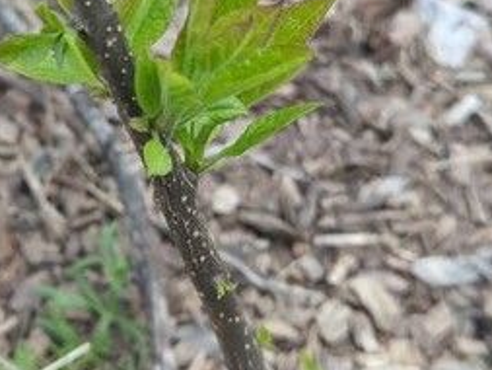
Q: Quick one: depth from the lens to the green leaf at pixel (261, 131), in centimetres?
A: Depth: 42.6 centimetres.
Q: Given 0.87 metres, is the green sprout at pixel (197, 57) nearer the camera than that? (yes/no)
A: Yes
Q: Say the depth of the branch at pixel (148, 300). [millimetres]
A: Estimated at 577 millimetres.
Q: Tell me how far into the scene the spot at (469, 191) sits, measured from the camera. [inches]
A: I'd estimate 25.6 inches.
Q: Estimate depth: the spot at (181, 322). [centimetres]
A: Approximately 59.3 centimetres.
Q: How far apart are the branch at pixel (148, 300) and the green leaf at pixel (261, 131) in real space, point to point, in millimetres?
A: About 163 millimetres apart.
